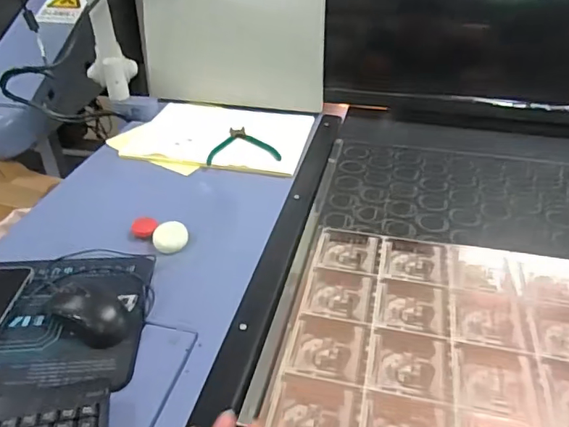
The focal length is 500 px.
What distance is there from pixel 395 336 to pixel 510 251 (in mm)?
223

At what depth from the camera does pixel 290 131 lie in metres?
0.96

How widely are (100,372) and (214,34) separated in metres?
0.70

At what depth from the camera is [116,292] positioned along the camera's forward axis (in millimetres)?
578

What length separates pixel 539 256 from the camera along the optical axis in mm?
655

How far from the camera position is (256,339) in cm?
54.7

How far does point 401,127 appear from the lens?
1.02m

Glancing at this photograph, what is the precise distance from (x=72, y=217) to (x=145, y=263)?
17.8 cm

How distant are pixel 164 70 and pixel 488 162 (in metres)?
0.64

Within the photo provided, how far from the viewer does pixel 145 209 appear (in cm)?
78.1

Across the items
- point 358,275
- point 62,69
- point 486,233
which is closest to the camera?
point 358,275

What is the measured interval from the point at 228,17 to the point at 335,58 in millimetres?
222

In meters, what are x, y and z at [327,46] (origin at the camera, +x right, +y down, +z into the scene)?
(0.084, -0.323, 0.977)

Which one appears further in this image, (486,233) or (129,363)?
(486,233)

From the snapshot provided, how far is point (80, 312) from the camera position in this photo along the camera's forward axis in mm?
553

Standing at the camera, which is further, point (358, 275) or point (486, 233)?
point (486, 233)

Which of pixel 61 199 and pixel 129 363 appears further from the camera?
pixel 61 199

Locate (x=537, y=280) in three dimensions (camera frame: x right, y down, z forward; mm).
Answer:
(309, 82, 624)

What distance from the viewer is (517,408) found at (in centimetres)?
48.0

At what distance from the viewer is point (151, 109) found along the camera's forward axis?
1020mm

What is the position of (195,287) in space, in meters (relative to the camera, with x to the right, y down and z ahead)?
(-0.109, 0.090, 0.613)

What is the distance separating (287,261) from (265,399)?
208 mm

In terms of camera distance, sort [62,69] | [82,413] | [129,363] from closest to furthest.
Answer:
[82,413]
[129,363]
[62,69]
